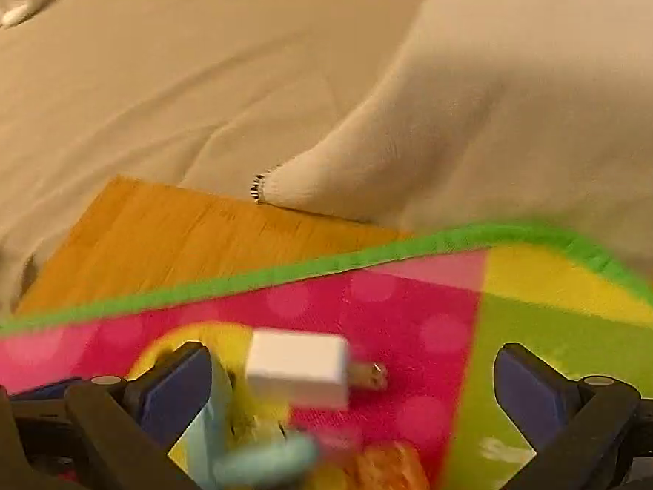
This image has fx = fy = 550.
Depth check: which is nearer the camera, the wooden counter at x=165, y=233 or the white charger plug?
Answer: the white charger plug
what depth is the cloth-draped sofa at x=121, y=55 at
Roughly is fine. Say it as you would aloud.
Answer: five hundred ninety-six millimetres
